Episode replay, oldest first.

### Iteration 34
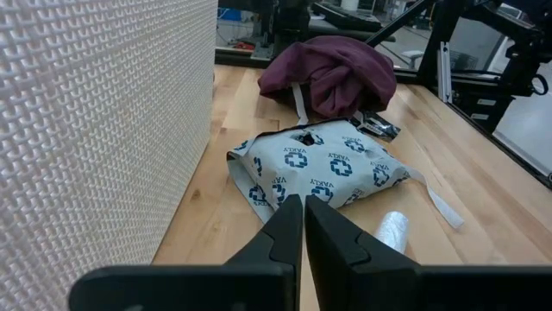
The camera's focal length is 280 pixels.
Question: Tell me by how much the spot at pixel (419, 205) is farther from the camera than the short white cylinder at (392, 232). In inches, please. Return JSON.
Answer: {"result_in": 3.5}


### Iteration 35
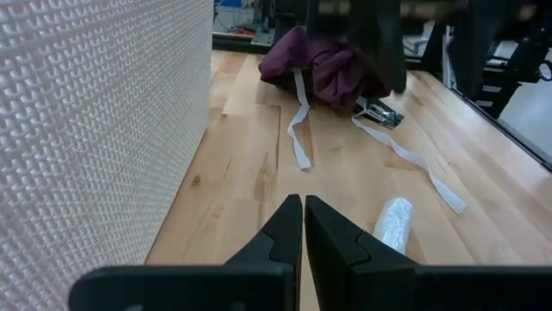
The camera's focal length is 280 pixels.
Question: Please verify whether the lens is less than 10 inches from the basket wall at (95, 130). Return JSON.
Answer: {"result": true}

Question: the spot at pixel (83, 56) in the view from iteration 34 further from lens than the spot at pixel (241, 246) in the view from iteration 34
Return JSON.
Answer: {"result": false}

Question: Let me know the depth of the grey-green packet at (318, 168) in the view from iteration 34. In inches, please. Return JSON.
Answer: {"result_in": 11.7}

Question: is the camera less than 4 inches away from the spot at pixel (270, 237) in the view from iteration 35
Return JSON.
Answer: {"result": true}

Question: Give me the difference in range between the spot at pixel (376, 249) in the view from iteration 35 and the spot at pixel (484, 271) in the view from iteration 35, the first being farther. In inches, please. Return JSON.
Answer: {"result_in": 1.2}

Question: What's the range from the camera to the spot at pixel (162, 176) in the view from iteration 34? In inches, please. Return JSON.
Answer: {"result_in": 9.5}

